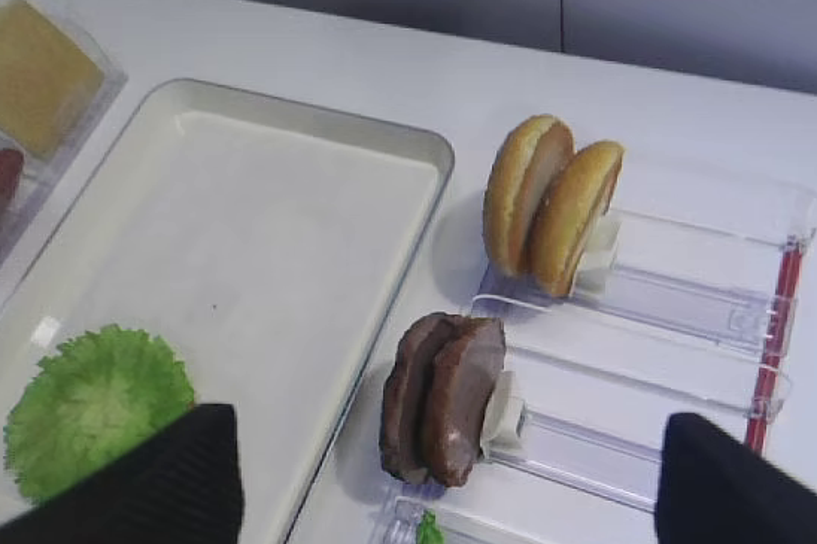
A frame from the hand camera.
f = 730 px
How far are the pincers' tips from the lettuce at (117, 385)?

38.9 centimetres

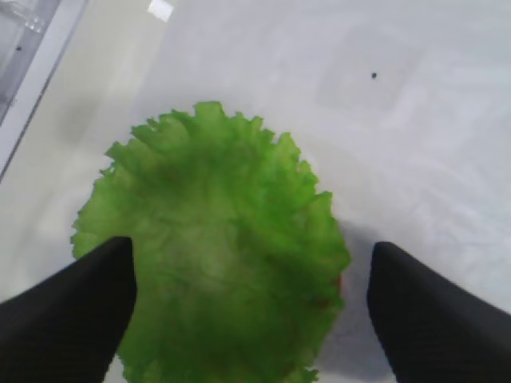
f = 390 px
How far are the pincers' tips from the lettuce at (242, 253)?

2.3 centimetres

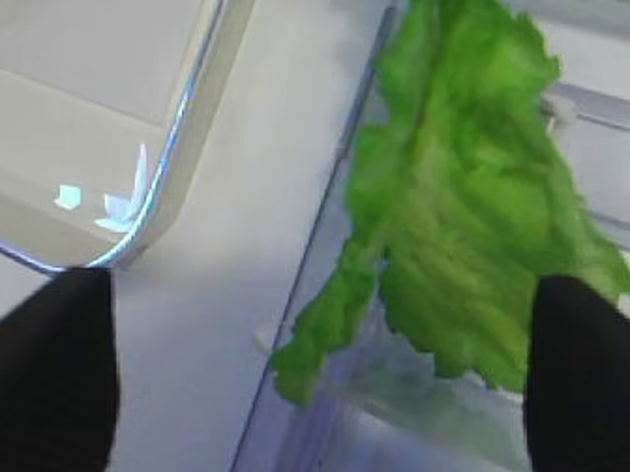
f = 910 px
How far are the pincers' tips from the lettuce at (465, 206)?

4.9 centimetres

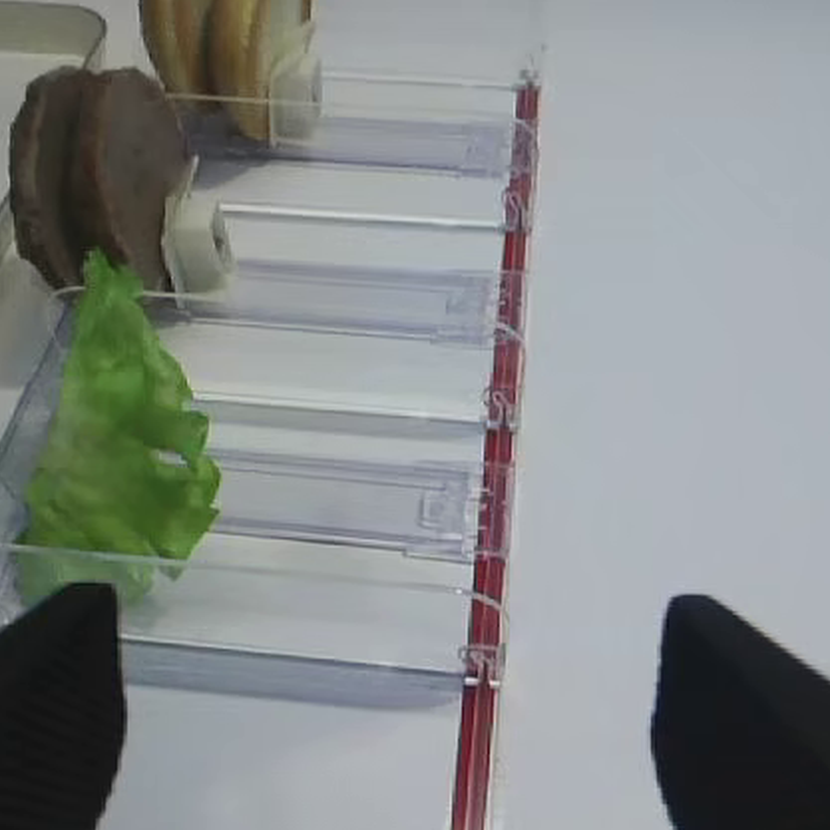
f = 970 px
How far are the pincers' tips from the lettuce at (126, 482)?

19.6 centimetres

